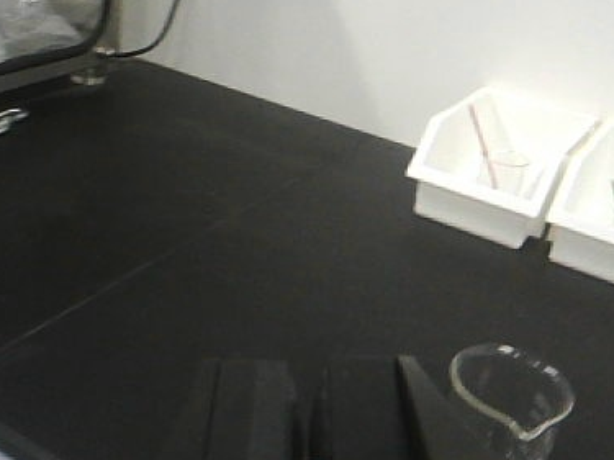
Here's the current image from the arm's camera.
1. Could you figure out which of pixel [325, 102] and the bench at pixel [194, 231] is farther away? Answer in a sentence.
Comparing pixel [325, 102] with the bench at pixel [194, 231], the object at greater depth is pixel [325, 102].
2. Find the distance between pixel [431, 216] and the bench at pixel [194, 231]. Answer in a sentence.
The distance of pixel [431, 216] from the bench at pixel [194, 231] is about 27.5 cm.
3. Depth to pixel [431, 216], please. Answer in a sentence.
From where the picture was taken, pixel [431, 216] is about 92.3 cm away.
4. What depth does the camera see pixel [465, 414] at? Answer in a sentence.
In this image, the depth of pixel [465, 414] is roughly 48.6 cm.
5. quick q: pixel [197, 336] farther from cam than pixel [230, 369]?
yep
6. How far from the camera would you say pixel [56, 367] is? Answer in a sentence.
The camera is separated from pixel [56, 367] by 62.1 cm.
7. depth from camera for pixel [380, 102]
Answer in a sentence.
The distance from the camera to pixel [380, 102] comes out to 119.1 cm.
